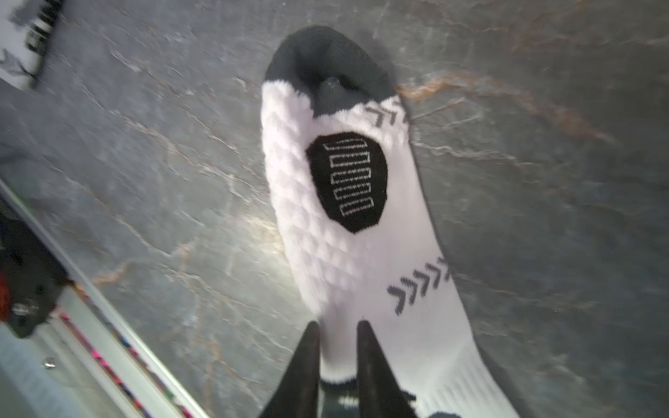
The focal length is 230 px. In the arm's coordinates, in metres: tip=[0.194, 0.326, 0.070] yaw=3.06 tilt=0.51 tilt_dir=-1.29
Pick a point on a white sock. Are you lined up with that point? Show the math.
White sock: pixel (356, 142)
Going straight down, the gripper lands at: (337, 336)
Offset right in the picture ≈ 0.003 m
Offset up in the picture ≈ 0.082 m
Picture right, in the arm's axes = (cos(yaw), sin(yaw)) = (cos(3.06), sin(3.06)) = (-0.997, 0.082)
Picture up, in the arm's axes = (-sin(yaw), cos(yaw)) = (-0.082, -0.997)
Move = offset right × picture right + offset up × picture up = 0.003 × (-0.997, 0.082) + 0.082 × (-0.082, -0.997) = (-0.010, -0.082) m
Target = tip + move = (0.194, 0.326) + (-0.010, -0.082) = (0.184, 0.244) m
Distance to move = √((-0.010)² + (-0.082)²) = 0.083 m
Lined up (within 0.02 m)? 0.083 ≥ 0.02, so no
